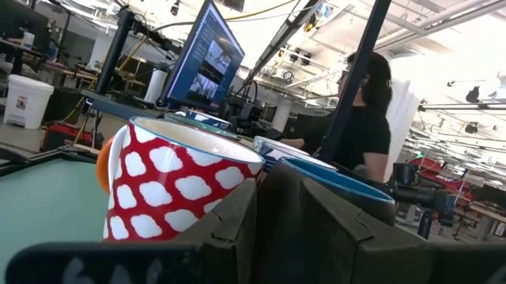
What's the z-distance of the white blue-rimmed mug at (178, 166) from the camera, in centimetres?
About 12.1 centimetres.
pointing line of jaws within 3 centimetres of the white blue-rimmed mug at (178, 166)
No.
